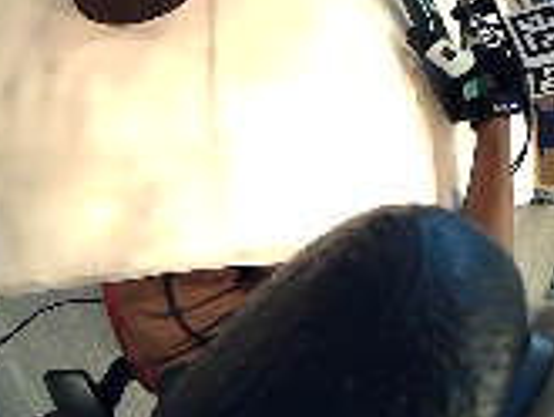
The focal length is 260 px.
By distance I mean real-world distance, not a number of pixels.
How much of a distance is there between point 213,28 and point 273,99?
0.08m

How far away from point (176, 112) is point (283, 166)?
9.5cm

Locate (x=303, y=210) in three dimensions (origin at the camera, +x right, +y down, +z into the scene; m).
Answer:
(0.023, 0.002, 0.225)

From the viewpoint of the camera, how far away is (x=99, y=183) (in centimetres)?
16.3

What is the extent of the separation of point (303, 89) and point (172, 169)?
12.7cm

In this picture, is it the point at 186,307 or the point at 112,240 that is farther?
the point at 186,307

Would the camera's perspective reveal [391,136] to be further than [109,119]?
Yes

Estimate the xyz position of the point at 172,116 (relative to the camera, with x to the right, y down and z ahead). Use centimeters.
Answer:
(-7.8, -6.5, 17.7)

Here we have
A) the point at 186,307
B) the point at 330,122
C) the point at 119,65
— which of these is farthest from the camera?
the point at 186,307

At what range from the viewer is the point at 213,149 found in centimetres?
19.1

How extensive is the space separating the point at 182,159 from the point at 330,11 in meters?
0.20

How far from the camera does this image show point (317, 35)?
0.681 feet

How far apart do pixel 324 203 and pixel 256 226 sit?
0.210 ft

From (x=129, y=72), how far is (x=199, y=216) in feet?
0.39

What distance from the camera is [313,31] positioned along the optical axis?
0.675 feet

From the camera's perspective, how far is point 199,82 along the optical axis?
180 millimetres

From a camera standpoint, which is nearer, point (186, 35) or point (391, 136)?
point (186, 35)

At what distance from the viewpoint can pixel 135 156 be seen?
0.17m

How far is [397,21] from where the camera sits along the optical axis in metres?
0.24

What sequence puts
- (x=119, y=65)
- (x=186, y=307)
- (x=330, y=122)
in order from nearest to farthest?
(x=119, y=65), (x=330, y=122), (x=186, y=307)

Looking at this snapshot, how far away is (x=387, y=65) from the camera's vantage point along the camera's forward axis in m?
0.24

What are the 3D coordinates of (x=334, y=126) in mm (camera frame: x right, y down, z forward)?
(51, -74, 225)

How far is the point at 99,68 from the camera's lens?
150 millimetres
